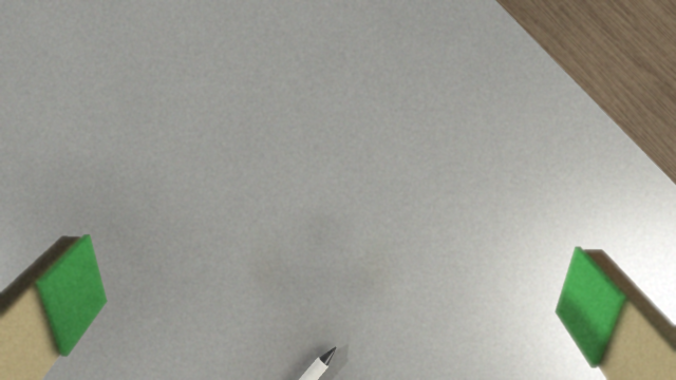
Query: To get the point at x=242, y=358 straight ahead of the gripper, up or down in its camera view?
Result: In the picture, down.
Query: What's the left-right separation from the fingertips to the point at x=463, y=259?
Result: My estimate is 7.2 cm right.
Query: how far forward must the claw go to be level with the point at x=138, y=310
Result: The point at x=138, y=310 is 11.1 cm ahead.
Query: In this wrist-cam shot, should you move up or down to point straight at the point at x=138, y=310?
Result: Down in the wrist-cam view.
